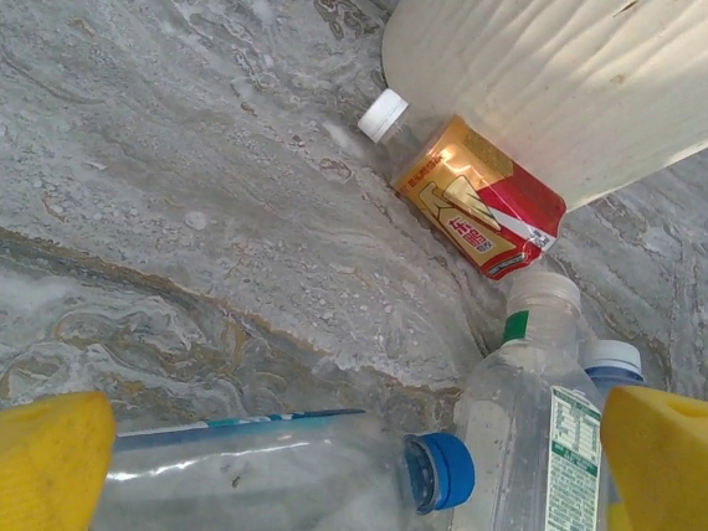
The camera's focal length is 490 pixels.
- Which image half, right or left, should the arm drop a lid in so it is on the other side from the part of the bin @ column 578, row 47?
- left
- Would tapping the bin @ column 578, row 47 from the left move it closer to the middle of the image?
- no
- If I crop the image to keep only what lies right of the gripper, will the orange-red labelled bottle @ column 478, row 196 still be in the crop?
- yes
